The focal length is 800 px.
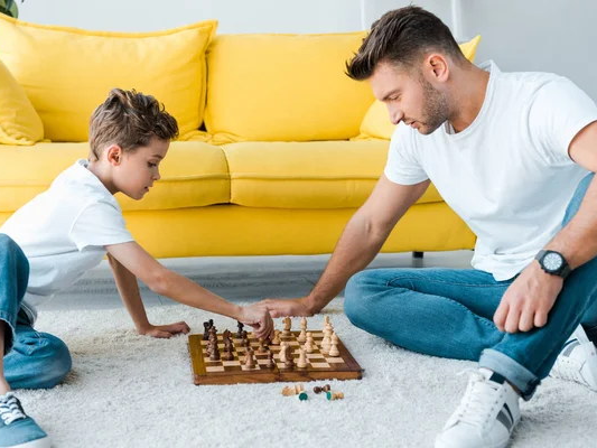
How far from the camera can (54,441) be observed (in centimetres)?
149

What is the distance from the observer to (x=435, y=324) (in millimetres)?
1993

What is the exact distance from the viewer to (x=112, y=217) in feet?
6.18

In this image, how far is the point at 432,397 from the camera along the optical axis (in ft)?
5.78

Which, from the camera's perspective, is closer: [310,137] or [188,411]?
[188,411]

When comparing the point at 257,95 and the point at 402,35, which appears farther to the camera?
the point at 257,95

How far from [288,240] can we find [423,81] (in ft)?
3.43

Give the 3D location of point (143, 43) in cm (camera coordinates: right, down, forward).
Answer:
(-65, -76, 335)

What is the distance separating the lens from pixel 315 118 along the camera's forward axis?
3406mm

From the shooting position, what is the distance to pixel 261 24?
4.28 m

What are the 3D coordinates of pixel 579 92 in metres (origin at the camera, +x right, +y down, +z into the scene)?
(0.59, -0.28, 1.69)

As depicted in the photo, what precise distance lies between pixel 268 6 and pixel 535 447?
10.7 feet

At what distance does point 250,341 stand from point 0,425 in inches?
29.7

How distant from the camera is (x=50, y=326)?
7.65 ft

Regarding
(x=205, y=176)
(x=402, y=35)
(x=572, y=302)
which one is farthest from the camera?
(x=205, y=176)

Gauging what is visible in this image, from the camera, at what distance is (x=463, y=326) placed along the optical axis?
6.47ft

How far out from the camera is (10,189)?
2.54 meters

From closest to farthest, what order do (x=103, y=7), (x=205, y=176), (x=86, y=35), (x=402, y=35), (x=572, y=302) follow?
1. (x=572, y=302)
2. (x=402, y=35)
3. (x=205, y=176)
4. (x=86, y=35)
5. (x=103, y=7)

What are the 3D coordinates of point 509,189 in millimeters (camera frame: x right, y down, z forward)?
(484, -79, 1847)

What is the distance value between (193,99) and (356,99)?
2.29ft

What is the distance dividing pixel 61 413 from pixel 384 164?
1.50 m

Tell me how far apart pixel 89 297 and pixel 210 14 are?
197 centimetres

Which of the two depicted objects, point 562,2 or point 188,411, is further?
point 562,2
